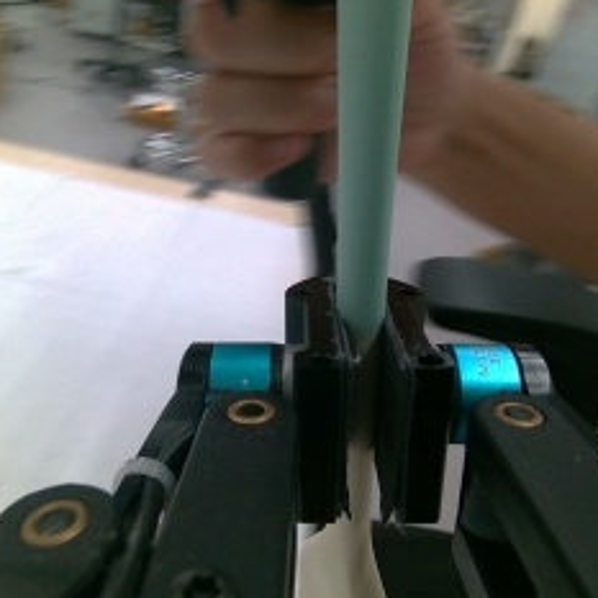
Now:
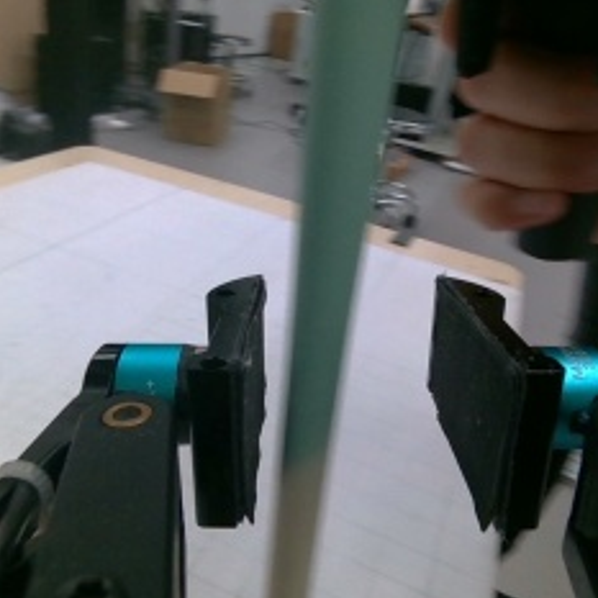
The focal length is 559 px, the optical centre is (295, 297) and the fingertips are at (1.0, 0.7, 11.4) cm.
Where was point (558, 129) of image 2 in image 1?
[300, 74]
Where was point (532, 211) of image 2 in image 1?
[282, 154]
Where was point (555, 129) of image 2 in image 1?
[299, 74]
